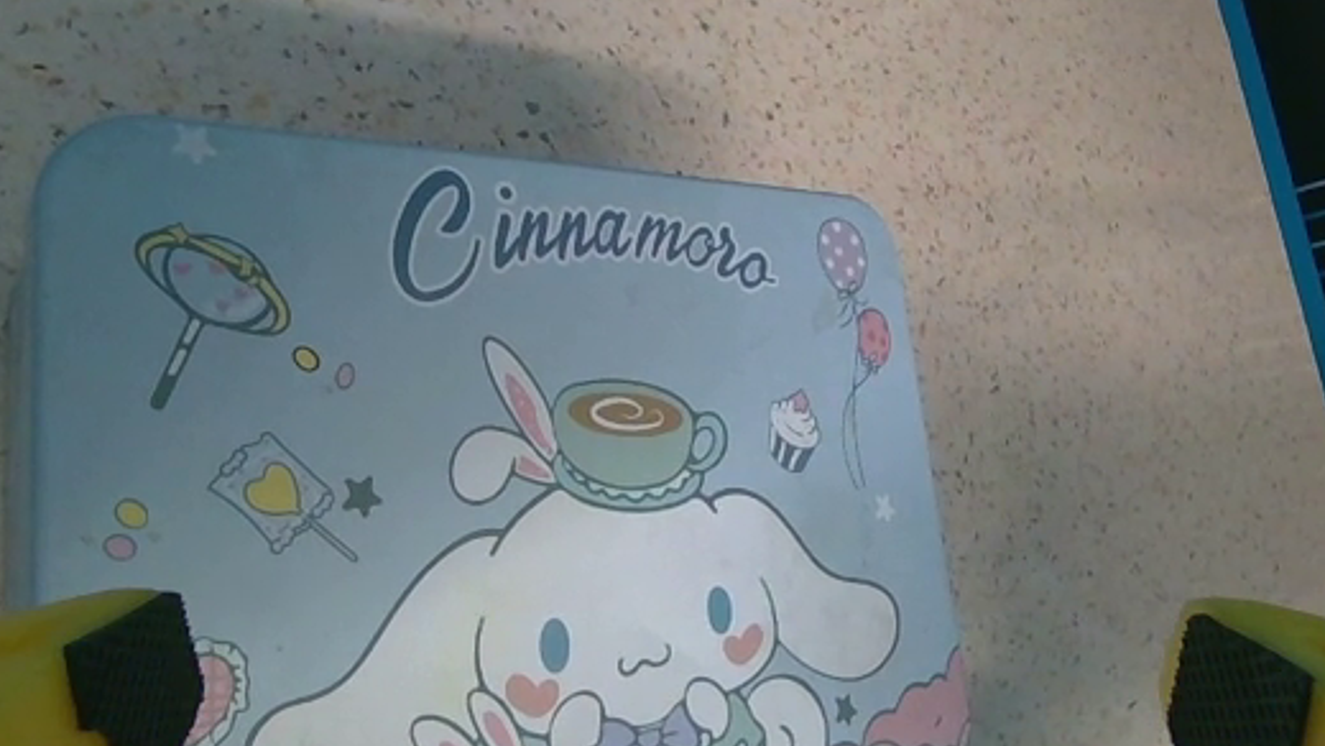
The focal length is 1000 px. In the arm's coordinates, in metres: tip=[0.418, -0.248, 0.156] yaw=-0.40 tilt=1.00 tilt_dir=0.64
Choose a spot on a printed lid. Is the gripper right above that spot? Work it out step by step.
Printed lid: pixel (483, 440)
Spot straight below the gripper: (384, 640)
Error right in the picture ≈ 0.012 m
Error up in the picture ≈ 0.030 m
Picture right, in the arm's axes = (cos(yaw), sin(yaw)) = (cos(-0.40), sin(-0.40)) = (0.921, -0.389)
Picture up, in the arm's axes = (-sin(yaw), cos(yaw)) = (0.389, 0.921)
Move = error right · picture right + error up · picture up = 0.012 · (0.921, -0.389) + 0.030 · (0.389, 0.921) = (0.023, 0.023) m
New position = tip + move = (0.418, -0.248) + (0.023, 0.023) = (0.441, -0.225) m
Distance to move = √(0.023² + 0.023²) = 0.033 m
Lined up (within 0.02 m)? 0.033 ≥ 0.02, so no
